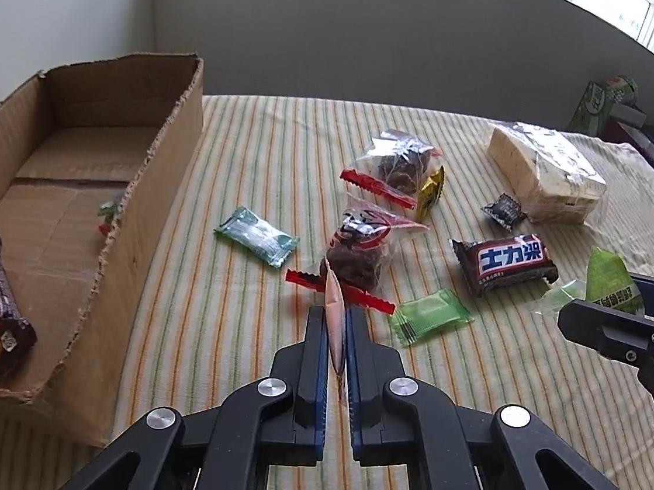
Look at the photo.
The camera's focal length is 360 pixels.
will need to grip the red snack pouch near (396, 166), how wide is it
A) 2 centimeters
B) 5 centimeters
B) 5 centimeters
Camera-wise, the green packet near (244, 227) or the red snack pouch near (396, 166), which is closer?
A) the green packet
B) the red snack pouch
A) the green packet
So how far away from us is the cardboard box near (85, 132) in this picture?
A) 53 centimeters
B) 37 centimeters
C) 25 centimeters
C) 25 centimeters
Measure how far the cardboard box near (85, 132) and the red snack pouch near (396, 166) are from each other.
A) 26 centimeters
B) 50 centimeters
A) 26 centimeters
